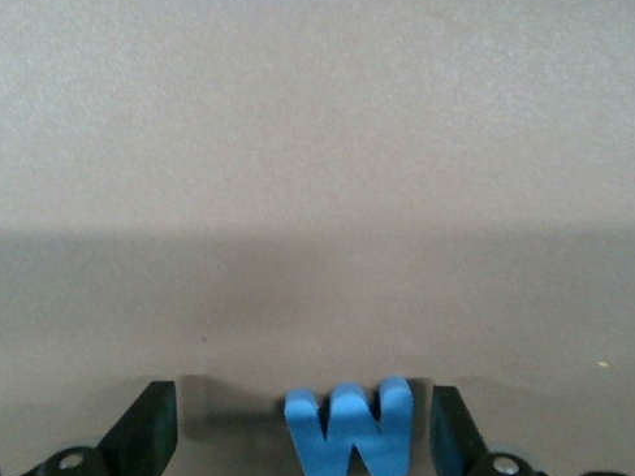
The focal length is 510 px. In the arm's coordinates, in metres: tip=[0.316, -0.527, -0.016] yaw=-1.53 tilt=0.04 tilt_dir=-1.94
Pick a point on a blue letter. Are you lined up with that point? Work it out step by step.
Blue letter: at (381, 441)
Going straight down, the gripper lands at: (304, 415)
Error right in the image ~ 0.024 m
Error up in the image ~ -0.001 m
Image right, in the arm's axes = (cos(yaw), sin(yaw)) = (cos(-1.53), sin(-1.53)) = (0.041, -0.999)
Image up, in the arm's axes = (-sin(yaw), cos(yaw)) = (0.999, 0.041)
Move = error right * image right + error up * image up = 0.024 * (0.041, -0.999) + (-0.001) * (0.999, 0.041) = (0.000, -0.024) m
Target = tip + move = (0.316, -0.527) + (0.000, -0.024) = (0.316, -0.551) m
Distance to move = sqrt(0.000**2 + (-0.024)**2) = 0.024 m
Lined up (within 0.02 m)? 0.024 >= 0.02, so no
